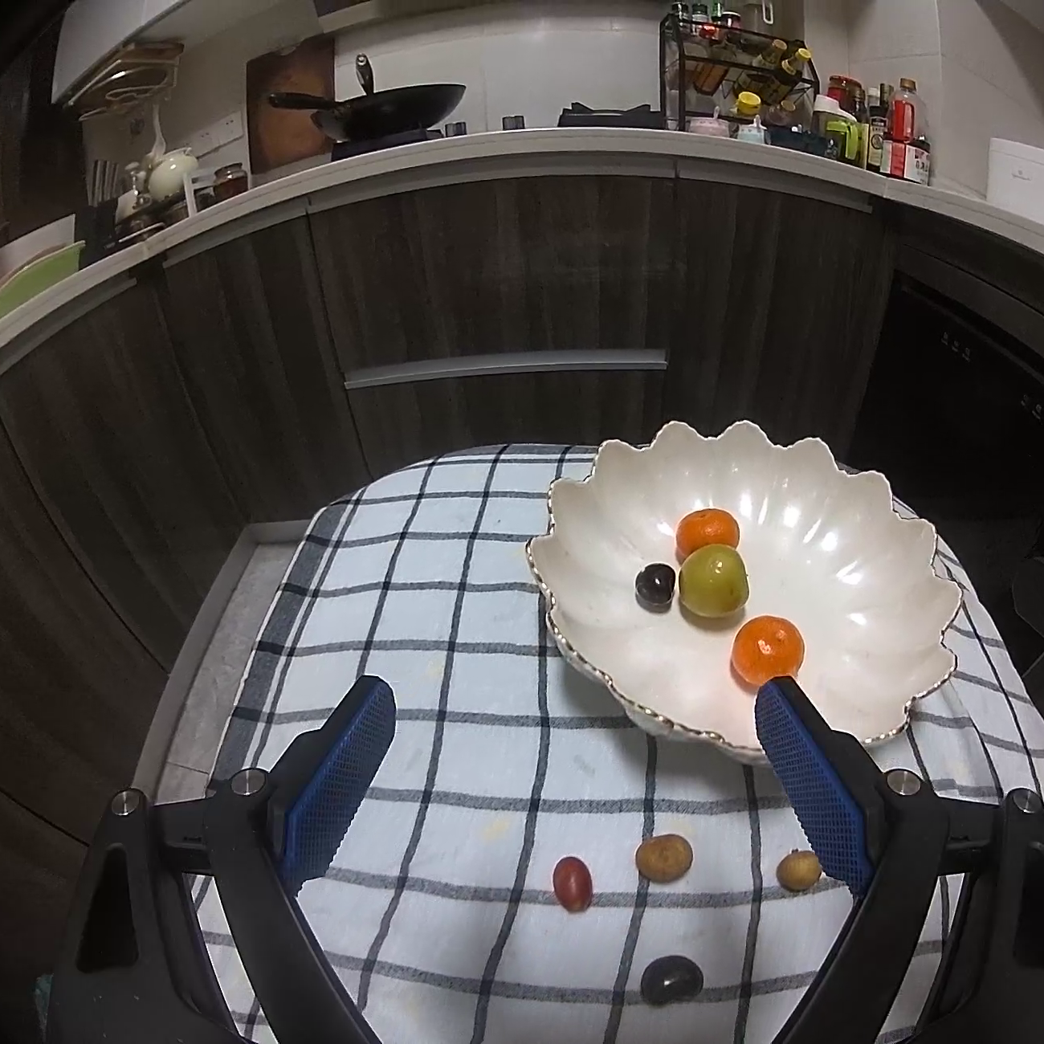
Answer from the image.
- Is the right half of the image free of the small mandarin at (703, 527)?
- No.
- To set a sponge in the same half of the image as the green fruit at (711, 585), should the robot put it in the right or left half?
- Right.
